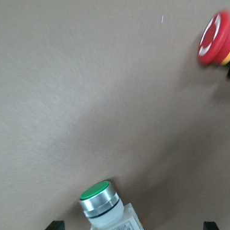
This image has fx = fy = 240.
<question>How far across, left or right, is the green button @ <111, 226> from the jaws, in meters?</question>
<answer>In the left-right direction, the green button @ <111, 226> is displaced from the claw by 0.019 meters left.</answer>
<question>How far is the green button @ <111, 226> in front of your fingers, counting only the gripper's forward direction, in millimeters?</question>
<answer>Looking down the gripper's axis, the fingertips are behind the green button @ <111, 226> by 17 millimeters.</answer>
